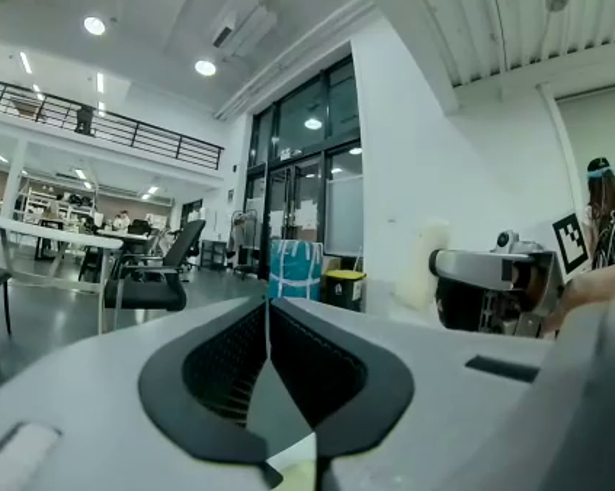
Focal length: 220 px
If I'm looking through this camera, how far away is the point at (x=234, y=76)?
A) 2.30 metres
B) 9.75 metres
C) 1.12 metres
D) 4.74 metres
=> D
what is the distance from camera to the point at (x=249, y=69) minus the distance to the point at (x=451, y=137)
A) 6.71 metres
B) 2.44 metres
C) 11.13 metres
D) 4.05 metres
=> B
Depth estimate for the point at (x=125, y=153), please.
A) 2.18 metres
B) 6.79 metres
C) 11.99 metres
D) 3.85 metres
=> D
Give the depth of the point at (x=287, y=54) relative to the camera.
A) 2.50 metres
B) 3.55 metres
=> B
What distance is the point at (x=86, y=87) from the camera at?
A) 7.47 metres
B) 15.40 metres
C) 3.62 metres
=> C
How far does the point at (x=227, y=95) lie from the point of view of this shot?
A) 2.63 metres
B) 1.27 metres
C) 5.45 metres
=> C
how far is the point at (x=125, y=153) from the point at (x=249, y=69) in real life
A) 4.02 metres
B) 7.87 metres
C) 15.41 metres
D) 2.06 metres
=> A
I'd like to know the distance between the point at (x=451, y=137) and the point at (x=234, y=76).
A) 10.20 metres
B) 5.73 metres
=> B
